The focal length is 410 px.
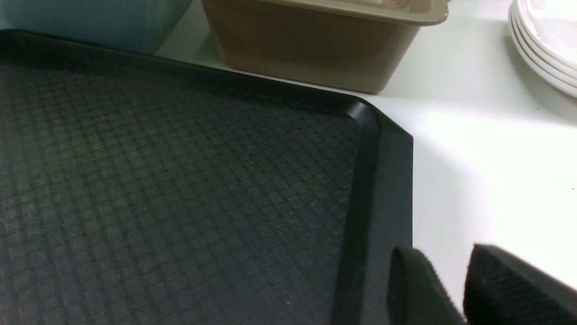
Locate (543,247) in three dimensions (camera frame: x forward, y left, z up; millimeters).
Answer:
(286, -172, -54)

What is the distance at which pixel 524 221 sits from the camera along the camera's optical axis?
302mm

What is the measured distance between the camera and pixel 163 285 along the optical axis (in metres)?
0.235

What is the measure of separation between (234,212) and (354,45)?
0.186m

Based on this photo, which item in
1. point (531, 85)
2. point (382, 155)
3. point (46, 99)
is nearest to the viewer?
point (382, 155)

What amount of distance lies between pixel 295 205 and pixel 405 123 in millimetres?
152

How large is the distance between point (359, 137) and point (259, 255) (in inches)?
5.75

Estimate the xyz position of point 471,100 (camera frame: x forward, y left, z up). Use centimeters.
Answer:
(41.7, -17.7, 7.0)

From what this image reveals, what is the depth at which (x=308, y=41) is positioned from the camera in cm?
36.7

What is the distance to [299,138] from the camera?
0.342 m

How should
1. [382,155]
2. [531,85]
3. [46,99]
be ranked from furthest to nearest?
[531,85] > [46,99] > [382,155]

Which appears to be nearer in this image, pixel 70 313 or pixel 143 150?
pixel 70 313

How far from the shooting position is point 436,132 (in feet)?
1.225

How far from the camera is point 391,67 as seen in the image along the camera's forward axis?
37.9 centimetres

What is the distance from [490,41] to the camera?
0.526 m

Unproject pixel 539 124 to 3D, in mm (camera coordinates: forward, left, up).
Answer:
(396, -233, 44)

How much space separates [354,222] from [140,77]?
24.8 cm

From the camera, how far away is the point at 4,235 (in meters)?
0.250

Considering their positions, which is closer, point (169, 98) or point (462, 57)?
point (169, 98)

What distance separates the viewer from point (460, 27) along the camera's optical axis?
0.552 m

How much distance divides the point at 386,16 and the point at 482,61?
218mm

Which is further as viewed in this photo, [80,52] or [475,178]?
[80,52]

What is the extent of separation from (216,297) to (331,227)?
88 millimetres
